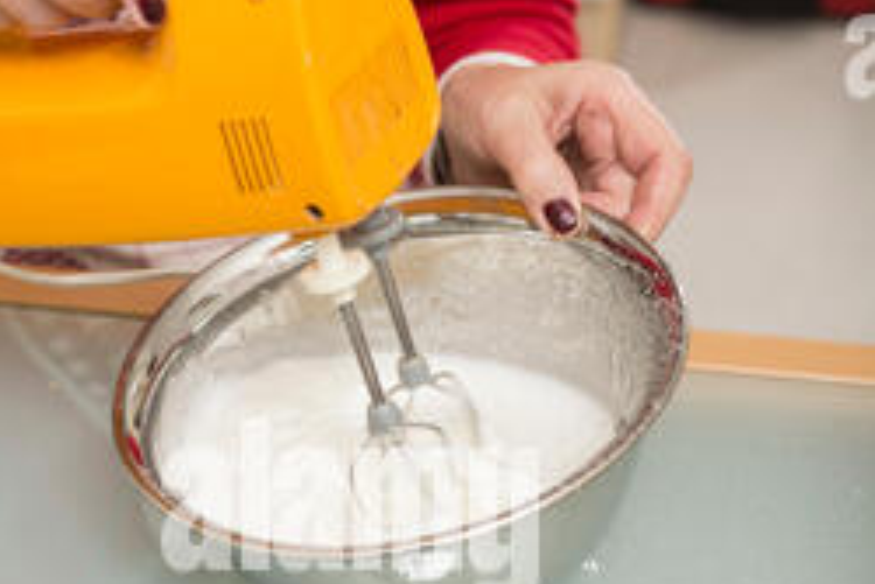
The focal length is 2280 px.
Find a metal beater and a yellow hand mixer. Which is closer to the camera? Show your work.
Metal beater: at (414, 372), depth ~ 84.6 cm
Yellow hand mixer: at (187, 110), depth ~ 75.2 cm
Compare the depths: 75.2 < 84.6
Closer: yellow hand mixer
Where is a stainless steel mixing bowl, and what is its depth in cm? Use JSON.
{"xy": [449, 309], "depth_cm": 90.3}
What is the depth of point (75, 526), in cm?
90.8
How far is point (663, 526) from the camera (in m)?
0.884
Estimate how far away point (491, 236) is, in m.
0.891
